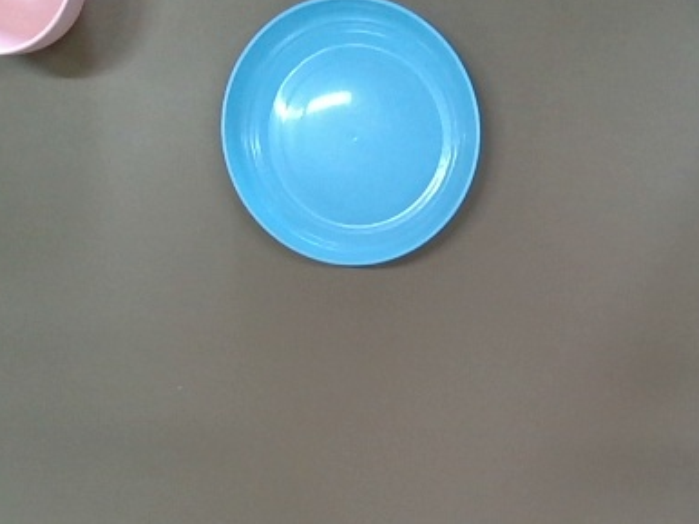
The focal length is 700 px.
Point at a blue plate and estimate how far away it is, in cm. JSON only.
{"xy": [348, 106], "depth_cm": 54.7}
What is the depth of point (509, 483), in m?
0.61
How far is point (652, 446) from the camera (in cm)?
59.9
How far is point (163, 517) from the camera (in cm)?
63.8
